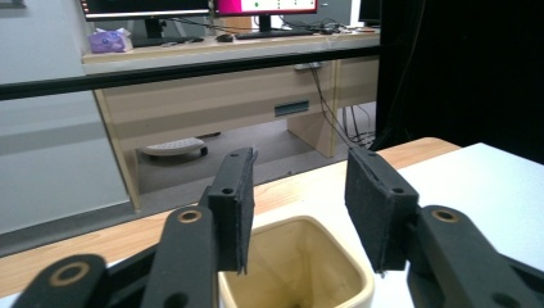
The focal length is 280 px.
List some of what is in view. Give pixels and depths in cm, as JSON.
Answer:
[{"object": "cup", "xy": [302, 270], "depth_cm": 22.9}]

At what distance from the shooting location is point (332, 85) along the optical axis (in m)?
1.63

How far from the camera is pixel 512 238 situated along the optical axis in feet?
1.06

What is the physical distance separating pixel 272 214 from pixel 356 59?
147.0 centimetres

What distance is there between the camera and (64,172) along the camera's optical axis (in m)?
1.20

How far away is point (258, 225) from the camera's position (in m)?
0.20

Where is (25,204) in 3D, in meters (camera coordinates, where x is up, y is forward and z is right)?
(-0.218, 1.190, -1.066)

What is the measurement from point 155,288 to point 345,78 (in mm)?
1727

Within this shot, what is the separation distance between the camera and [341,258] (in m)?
0.18

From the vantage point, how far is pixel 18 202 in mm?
1173

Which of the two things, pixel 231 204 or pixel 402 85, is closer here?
pixel 231 204

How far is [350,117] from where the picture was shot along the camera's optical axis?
1.86m

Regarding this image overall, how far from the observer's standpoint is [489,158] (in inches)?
19.20

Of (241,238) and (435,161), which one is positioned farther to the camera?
(435,161)

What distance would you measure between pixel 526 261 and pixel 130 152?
1.61 meters

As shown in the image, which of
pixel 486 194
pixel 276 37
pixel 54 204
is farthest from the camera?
pixel 276 37

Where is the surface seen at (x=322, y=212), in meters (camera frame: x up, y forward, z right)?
(-0.080, 0.381, 0.069)

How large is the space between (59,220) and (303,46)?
4.735 feet
